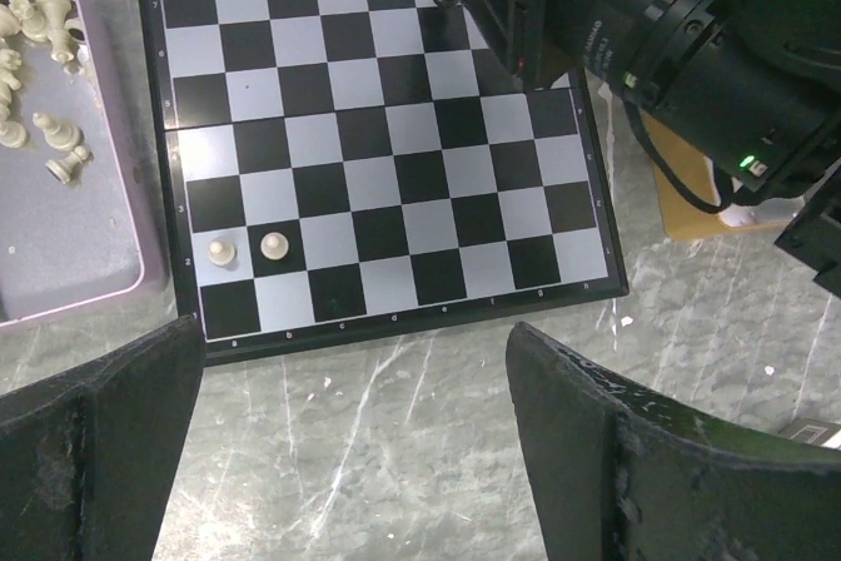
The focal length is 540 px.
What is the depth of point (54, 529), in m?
0.080
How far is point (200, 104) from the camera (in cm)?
32.7
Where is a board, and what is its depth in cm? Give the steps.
Location: (356, 138)
Edges: (162, 164), (589, 100)
Span in the image = √((589 - 162)² + (164 - 100)²) = 432 px
True span ≈ 27.8 cm
Depth = focal length × true span / span in the image = 540 × 27.8 / 432 = 34.8 cm
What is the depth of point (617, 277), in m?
0.351
